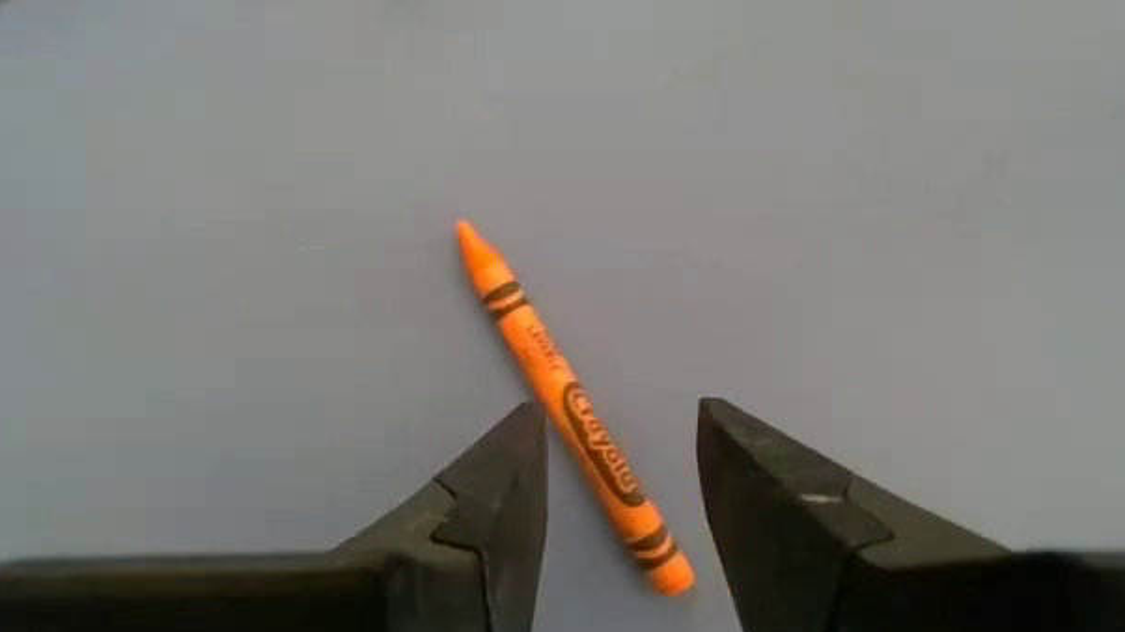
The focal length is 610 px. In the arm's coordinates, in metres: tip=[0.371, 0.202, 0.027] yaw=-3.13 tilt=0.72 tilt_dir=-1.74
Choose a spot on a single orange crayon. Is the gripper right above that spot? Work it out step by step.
Single orange crayon: at (571, 409)
Going straight down, the gripper lands at: (599, 455)
Error right in the picture ≈ -0.006 m
Error up in the picture ≈ 0.010 m
Picture right, in the arm's axes = (cos(yaw), sin(yaw)) = (cos(-3.13), sin(-3.13)) = (-1.000, -0.012)
Picture up, in the arm's axes = (-sin(yaw), cos(yaw)) = (0.012, -1.000)
Move = error right × picture right + error up × picture up = -0.006 × (-1.000, -0.012) + 0.010 × (0.012, -1.000) = (0.006, -0.010) m
Goal = tip + move = (0.371, 0.202) + (0.006, -0.010) = (0.377, 0.192) m
Distance to move = √(0.006² + (-0.010)²) = 0.012 m
Lined up (within 0.02 m)? 0.012 < 0.02, so yes
